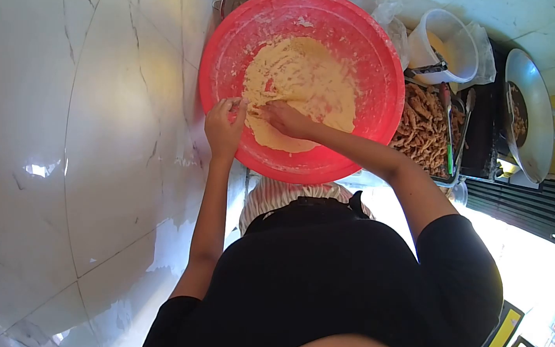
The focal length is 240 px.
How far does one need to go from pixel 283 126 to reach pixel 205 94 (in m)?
0.189

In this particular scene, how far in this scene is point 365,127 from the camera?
0.557 metres

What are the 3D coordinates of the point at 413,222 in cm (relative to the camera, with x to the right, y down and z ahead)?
(18.6, 6.9, 28.6)

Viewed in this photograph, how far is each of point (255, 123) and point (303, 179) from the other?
0.720 feet

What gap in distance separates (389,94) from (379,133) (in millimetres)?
99

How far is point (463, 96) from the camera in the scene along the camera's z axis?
0.592 m

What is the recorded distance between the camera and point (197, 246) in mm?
414

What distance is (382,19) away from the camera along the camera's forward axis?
1.513ft

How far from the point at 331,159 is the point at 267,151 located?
0.152 m

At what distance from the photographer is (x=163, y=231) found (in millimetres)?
386

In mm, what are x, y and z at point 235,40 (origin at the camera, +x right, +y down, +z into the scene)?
(-98, -314, 502)

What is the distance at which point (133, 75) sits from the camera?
0.237 metres

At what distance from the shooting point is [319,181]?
0.481 metres

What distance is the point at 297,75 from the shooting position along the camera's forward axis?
604 millimetres

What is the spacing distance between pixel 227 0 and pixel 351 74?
1.246 ft

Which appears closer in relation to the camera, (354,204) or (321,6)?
(354,204)

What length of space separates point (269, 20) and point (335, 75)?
0.238 m

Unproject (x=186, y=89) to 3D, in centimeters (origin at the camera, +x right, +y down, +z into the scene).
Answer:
(-17.5, -16.0, 41.7)

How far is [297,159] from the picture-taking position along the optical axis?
1.874ft
